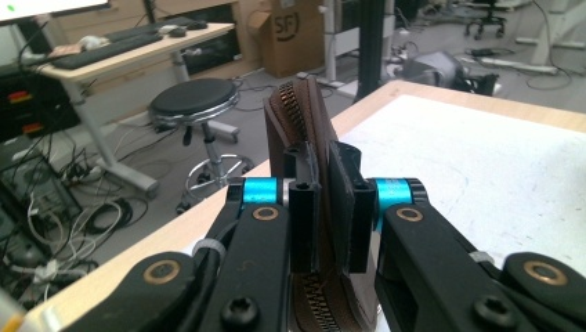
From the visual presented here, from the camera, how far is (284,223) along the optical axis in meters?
0.070

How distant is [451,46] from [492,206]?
3.152 meters

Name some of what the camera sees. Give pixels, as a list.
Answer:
- pouch (297,116)

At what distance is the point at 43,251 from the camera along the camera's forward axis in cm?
120.3

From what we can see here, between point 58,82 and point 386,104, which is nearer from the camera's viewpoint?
point 386,104

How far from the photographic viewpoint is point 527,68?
2342 millimetres

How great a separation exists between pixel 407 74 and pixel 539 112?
60.25 inches

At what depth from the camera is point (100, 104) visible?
1.551 m

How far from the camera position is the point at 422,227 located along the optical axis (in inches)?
2.69

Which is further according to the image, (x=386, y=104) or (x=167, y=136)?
(x=167, y=136)

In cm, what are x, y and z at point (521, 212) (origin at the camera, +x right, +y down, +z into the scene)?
(25.7, 5.2, 33.5)

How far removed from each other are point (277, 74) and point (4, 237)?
2.136 metres

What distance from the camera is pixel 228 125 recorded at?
190.1 centimetres

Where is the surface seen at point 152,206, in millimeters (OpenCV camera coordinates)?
(-671, 195, 1428)

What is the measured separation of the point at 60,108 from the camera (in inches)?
84.67

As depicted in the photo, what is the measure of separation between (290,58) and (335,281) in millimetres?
2719

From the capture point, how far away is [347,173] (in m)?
0.092

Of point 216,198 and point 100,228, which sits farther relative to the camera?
point 100,228
